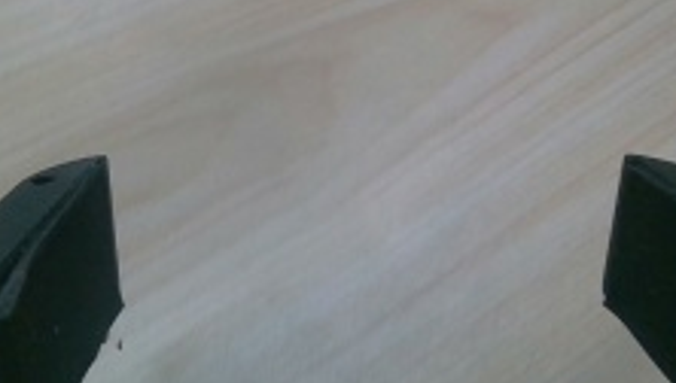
[request] what's the real distance the surface at (x=272, y=53) to the surface at (x=558, y=214)
[reply] ~8.0 cm
[request] Guess how far the surface at (x=28, y=104) is from the lens.
[reply] ~15.5 cm
[request] Let me know the depth of the surface at (x=369, y=101).
[reply] ~16.4 cm
[request] Is the surface at (x=424, y=92) nearer to the camera than the surface at (x=296, y=287), or the other way round?
[reply] the surface at (x=296, y=287)
[request] camera to the surface at (x=272, y=53) distance pls
[reply] ~16.9 cm
[request] what's the real distance the surface at (x=369, y=101) to the surface at (x=360, y=95)
[reply] ~0.3 cm
[request] Depth to the surface at (x=360, y=95), please.
[reply] ~16.5 cm
[request] What's the depth of the surface at (x=558, y=214) in this frame?
[reply] ~15.2 cm
